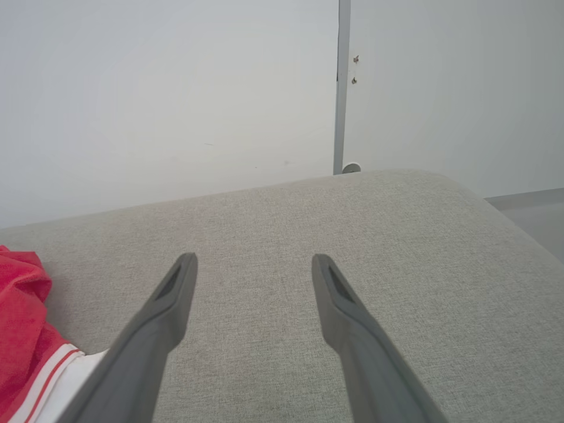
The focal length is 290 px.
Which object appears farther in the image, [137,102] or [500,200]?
[500,200]

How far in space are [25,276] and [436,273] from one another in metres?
0.375

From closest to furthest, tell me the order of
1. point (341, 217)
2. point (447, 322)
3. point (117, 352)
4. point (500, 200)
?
point (117, 352), point (447, 322), point (341, 217), point (500, 200)

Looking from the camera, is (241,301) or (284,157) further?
(284,157)

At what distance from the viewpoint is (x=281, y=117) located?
56.0cm

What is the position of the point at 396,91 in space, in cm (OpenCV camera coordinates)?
(23.0, -24.1, 61.1)

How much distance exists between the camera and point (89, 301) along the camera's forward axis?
0.270m

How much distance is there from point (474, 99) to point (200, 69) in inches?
22.20

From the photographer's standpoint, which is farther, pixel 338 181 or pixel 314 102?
pixel 314 102

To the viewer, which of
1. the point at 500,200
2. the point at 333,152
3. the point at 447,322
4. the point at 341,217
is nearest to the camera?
the point at 447,322

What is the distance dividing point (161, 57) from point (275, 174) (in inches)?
11.89

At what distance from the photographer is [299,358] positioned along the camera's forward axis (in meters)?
0.225

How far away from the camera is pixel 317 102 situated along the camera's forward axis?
55.7 centimetres

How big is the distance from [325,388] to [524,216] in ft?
2.786

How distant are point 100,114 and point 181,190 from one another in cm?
20.2

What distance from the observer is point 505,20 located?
1.862 ft

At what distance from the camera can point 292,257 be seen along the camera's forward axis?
30.7 cm

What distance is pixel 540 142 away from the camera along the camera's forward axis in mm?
727

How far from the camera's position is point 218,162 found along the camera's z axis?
0.582m

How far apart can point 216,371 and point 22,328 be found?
152 mm

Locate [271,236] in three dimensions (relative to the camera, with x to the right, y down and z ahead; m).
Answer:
(-0.012, 0.029, 0.336)

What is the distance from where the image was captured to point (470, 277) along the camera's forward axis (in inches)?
11.20

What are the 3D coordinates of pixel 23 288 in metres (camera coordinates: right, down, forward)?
(-0.225, 0.068, 0.228)
